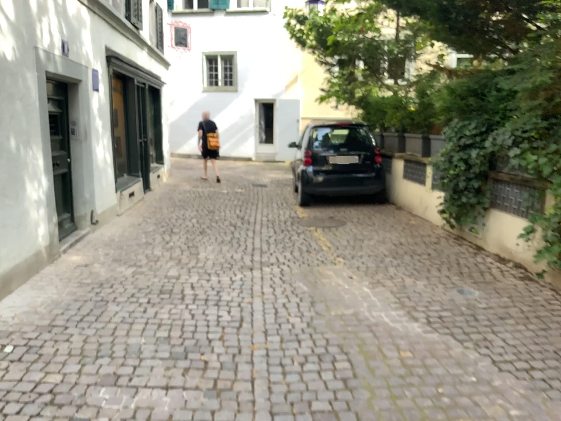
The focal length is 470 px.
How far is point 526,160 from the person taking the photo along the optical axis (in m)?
4.21

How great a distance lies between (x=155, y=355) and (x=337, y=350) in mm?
1151

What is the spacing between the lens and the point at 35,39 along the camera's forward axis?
14.6 ft

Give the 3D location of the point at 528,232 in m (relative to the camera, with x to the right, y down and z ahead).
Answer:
(2.43, 0.21, 4.54)

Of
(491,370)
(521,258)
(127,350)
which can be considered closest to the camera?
(491,370)

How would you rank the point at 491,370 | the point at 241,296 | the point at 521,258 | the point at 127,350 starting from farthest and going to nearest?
the point at 521,258 > the point at 241,296 > the point at 127,350 > the point at 491,370

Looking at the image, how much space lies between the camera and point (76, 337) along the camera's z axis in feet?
10.2

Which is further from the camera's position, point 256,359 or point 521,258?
point 521,258

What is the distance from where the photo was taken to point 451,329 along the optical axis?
333cm

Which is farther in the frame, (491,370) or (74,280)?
(74,280)

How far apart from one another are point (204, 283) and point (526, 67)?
354cm

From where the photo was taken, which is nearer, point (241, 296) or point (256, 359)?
point (256, 359)

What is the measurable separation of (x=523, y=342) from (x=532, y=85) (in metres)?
2.28

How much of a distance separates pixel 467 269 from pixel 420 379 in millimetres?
2325

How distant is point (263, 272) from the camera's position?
4715 millimetres

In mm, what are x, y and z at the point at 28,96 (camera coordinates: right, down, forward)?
(-2220, -1024, 4230)

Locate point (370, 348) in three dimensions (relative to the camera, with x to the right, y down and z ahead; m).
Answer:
(0.61, 0.89, 3.06)

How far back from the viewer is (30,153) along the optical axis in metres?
4.28

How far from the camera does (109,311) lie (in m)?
3.58

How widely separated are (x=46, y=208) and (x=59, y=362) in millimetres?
2266

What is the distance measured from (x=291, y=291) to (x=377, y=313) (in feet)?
2.74

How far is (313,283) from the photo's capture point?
172 inches

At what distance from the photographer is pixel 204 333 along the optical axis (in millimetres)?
3283
